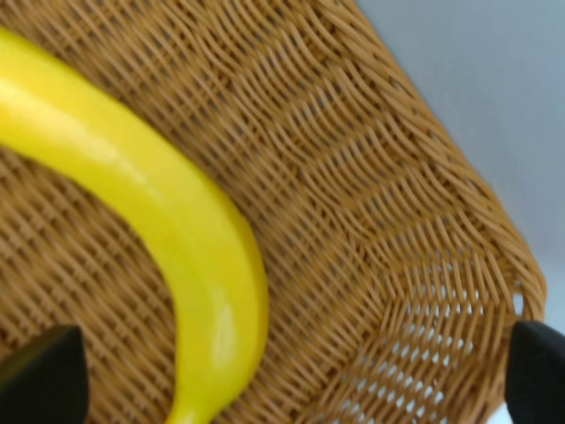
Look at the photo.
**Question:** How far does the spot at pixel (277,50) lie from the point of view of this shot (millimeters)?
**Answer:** Approximately 204mm.

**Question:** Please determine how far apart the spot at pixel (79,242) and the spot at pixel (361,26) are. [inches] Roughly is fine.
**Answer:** Approximately 5in.

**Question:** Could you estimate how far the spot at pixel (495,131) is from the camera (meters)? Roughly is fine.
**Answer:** Approximately 0.20m.

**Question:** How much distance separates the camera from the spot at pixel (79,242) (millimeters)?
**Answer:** Approximately 202mm.

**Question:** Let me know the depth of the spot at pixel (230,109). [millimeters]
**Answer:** Approximately 223mm.

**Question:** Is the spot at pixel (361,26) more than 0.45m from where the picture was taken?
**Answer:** No.

